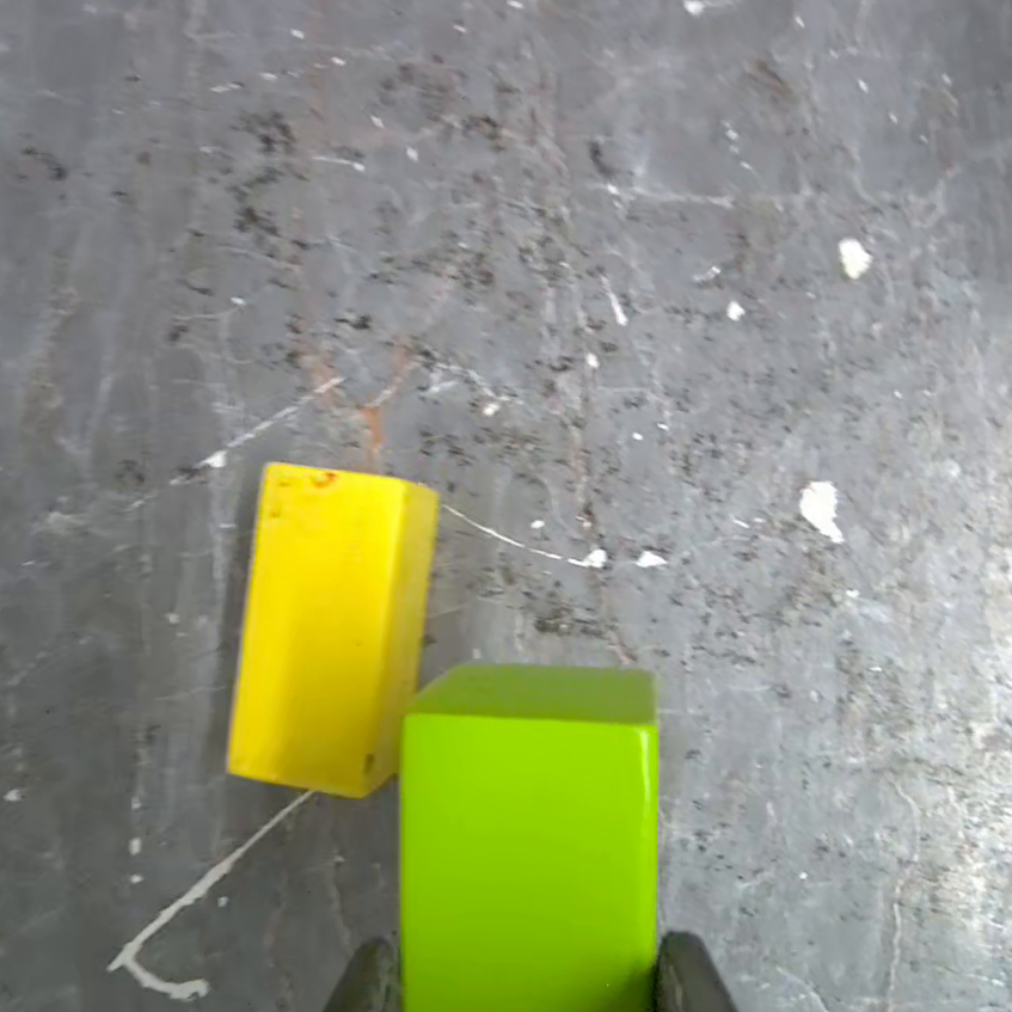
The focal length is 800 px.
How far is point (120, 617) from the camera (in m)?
0.193
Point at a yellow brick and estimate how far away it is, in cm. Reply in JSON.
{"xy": [345, 529], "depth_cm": 15.6}
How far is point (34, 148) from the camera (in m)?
0.199
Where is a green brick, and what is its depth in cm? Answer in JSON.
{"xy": [528, 773], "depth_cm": 8.3}
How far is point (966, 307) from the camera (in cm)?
17.0
